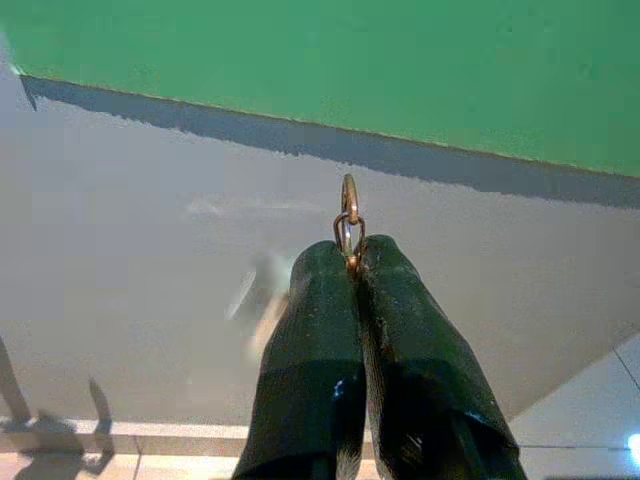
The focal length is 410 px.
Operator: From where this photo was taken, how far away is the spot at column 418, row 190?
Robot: 35.0 centimetres
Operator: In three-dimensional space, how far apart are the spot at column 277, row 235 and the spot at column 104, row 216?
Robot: 15.0 centimetres
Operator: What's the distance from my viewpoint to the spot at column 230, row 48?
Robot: 26.1 centimetres
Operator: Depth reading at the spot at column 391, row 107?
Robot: 29.3 centimetres
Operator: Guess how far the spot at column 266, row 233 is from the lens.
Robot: 37.7 centimetres
